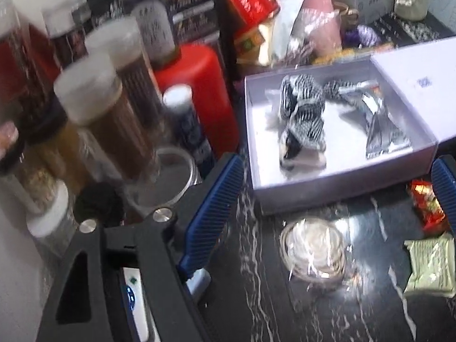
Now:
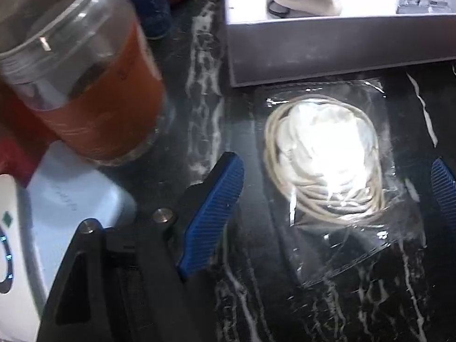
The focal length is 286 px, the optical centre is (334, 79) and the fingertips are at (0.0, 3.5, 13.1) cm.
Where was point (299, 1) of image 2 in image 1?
[297, 160]
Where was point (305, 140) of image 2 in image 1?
[300, 242]
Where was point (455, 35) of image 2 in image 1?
[398, 168]
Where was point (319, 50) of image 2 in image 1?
[309, 193]
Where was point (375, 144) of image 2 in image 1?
[342, 242]
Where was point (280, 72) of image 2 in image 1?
[288, 206]
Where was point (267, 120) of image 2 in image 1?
[281, 232]
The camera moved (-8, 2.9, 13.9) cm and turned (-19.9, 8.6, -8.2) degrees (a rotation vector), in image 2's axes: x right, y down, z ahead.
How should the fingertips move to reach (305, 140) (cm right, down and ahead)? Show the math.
In image 1: (300, 242)
Lens distortion: too large to triangulate
Depth ≈ 16.0 cm
Right of the camera = (x - centre x) × depth / focal length = (305 - 334) × 16.0 / 286 = -1.6 cm
Down from the camera = (y - centre y) × depth / focal length = (140 - 79) × 16.0 / 286 = 3.4 cm
From the fingertips = (right, down, depth) - fingertips = (-1.6, 3.4, 16.0) - (0.0, 3.5, 13.1) = (-1.6, -0.1, 2.9) cm
If I closed now, would that point be between the fingertips? no
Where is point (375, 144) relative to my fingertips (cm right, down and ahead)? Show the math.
In image 1: (342, 242)
Lens distortion: large, but it has little effect on this depth
Without the rotation = (342, 242) rotated by (19.9, -8.6, 8.2) degrees = (286, 126)
Parallax in x = 286 - 375 = -89 px
Pixels from centre = 286 - 334 = -48 px
Depth = (focal length × move right - pixels from centre × move ahead) / parallax = (286 × (-8) - (-48) × 13.9) / (-89) = (-2288 - (-667.2)) / (-89) = -1620.8 / (-89) = 18.2 cm
Right of the camera ≈ 2.7 cm
Down from the camera ≈ 4.3 cm
From the fingertips = (right, down, depth) - fingertips = (2.7, 4.3, 18.2) - (0.0, 3.5, 13.1) = (2.7, 0.8, 5.1) cm
If I closed now, would that point be between the fingertips? no
